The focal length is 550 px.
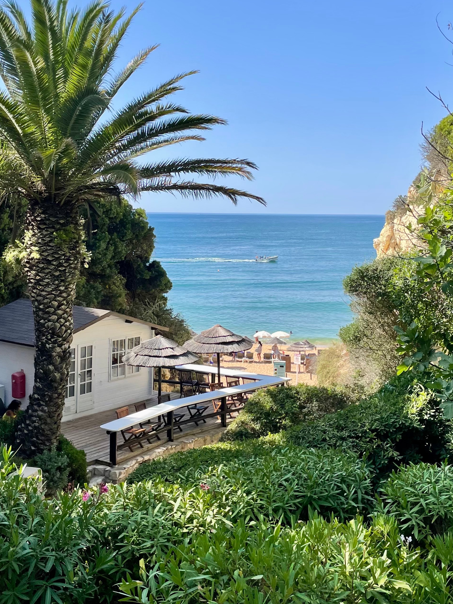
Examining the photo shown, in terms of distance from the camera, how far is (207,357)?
2727 centimetres

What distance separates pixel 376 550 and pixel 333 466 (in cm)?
171

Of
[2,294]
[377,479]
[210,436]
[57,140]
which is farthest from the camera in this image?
[2,294]

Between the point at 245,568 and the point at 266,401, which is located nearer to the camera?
the point at 245,568

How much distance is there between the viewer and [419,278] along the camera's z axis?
18.6ft

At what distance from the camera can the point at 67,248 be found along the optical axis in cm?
949

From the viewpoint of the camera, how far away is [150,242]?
23.8 meters

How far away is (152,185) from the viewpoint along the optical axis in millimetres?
10223

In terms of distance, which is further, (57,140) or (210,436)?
(210,436)

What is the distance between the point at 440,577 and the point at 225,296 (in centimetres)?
7359

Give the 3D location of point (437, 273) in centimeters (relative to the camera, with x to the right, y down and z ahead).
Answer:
(186, -26, 495)

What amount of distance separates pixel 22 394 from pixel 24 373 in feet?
1.85

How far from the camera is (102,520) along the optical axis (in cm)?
308

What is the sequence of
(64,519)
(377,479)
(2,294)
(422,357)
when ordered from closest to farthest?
(64,519), (422,357), (377,479), (2,294)

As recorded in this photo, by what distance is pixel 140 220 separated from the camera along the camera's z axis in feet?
76.7

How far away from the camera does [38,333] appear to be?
31.7 feet

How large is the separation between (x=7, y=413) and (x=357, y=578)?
1288 cm

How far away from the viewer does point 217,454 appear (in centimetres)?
736

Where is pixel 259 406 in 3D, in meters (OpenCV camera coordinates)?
(0.67, 2.15, 11.40)

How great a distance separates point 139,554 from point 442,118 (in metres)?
17.9

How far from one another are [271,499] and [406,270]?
3.87 meters

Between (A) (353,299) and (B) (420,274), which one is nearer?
(B) (420,274)

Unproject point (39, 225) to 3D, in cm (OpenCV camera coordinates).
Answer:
(-327, -134, 938)
